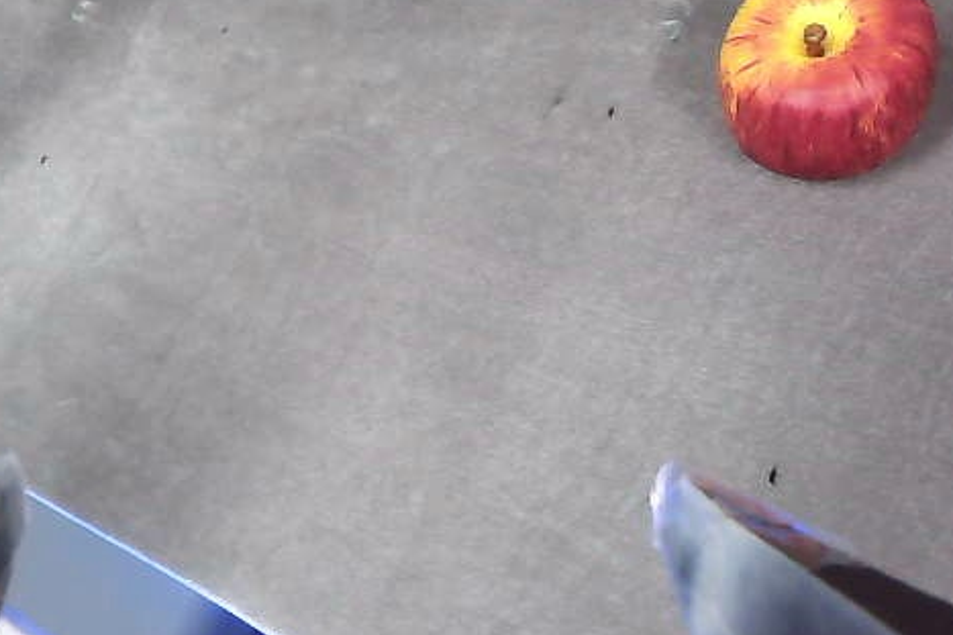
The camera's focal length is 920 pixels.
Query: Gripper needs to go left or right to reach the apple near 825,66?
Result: right
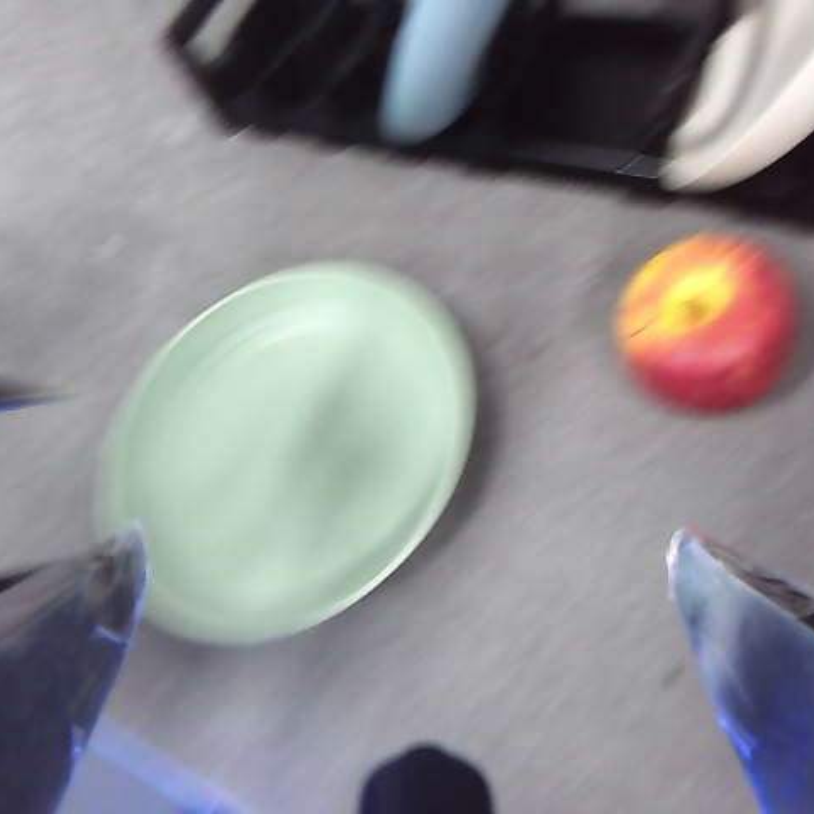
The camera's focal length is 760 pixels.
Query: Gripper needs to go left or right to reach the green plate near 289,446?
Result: left
